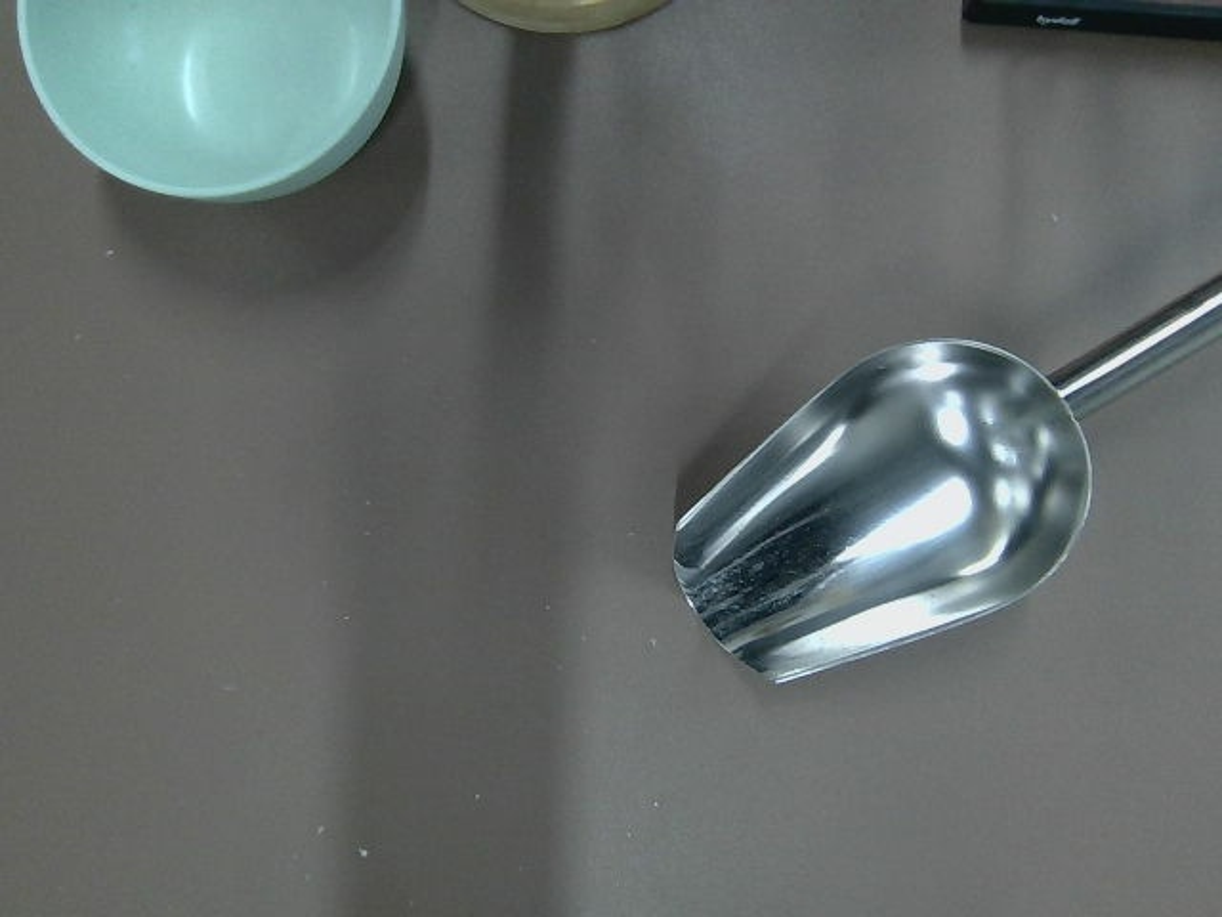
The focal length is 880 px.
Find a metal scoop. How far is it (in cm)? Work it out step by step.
Location: (919, 497)
Edge pixels: (918, 342), (1012, 601)
Span in pixels = √((1012 − 918)² + (601 − 342)²) = 276 px
Physical span ≈ 9.4 cm
Depth = focal length × physical span / span in pixels = 880 × 9.4 / 276 = 30.0 cm
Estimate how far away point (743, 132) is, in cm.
34.5
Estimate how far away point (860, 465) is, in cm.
32.0
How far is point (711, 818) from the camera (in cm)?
34.1
